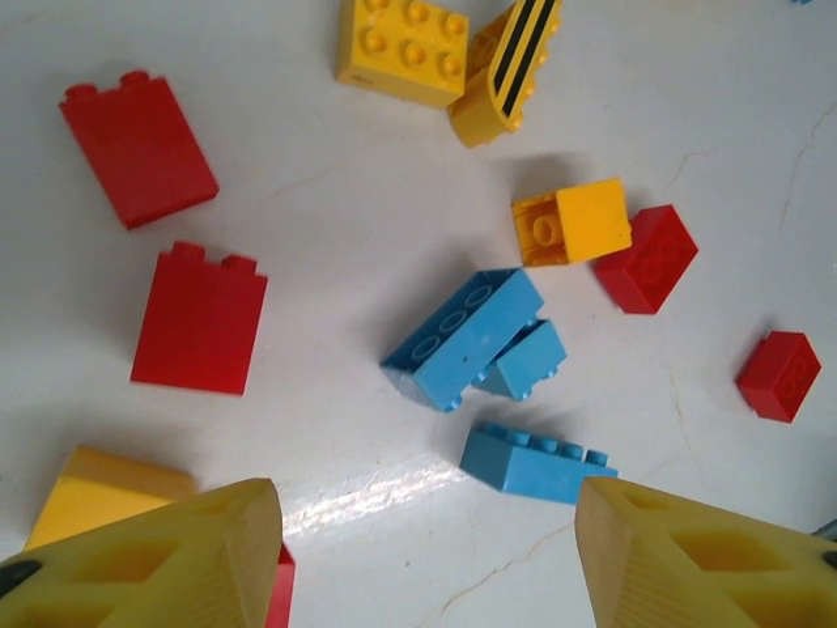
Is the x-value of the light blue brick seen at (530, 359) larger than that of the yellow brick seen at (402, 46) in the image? yes
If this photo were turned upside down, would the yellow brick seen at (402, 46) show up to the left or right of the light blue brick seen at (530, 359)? right
